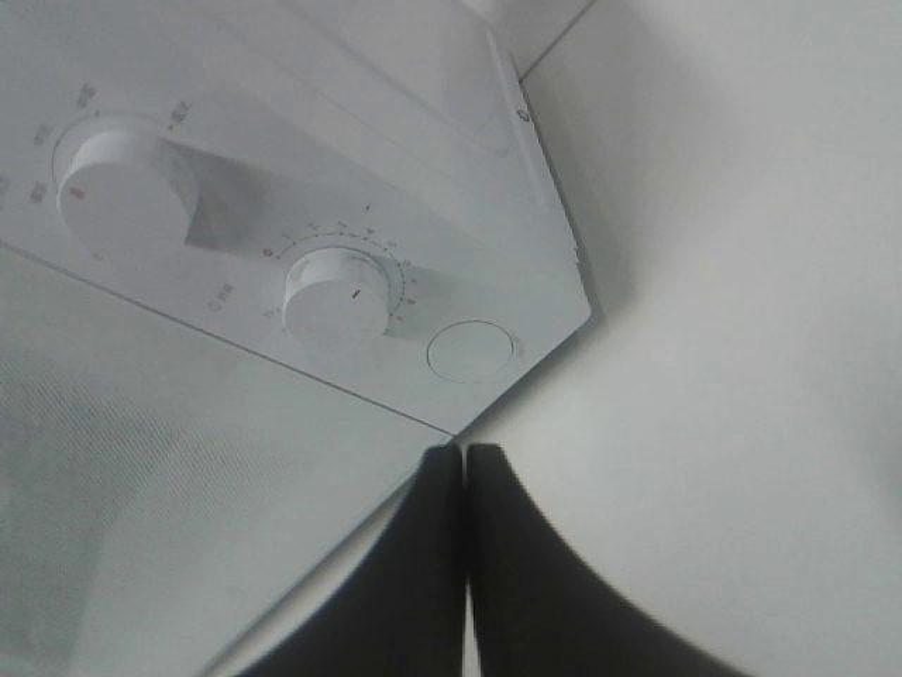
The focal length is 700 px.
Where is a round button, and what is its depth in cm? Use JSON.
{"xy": [472, 351], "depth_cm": 28.8}
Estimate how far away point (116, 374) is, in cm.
27.9
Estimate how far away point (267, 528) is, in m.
0.357
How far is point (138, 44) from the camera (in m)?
0.198
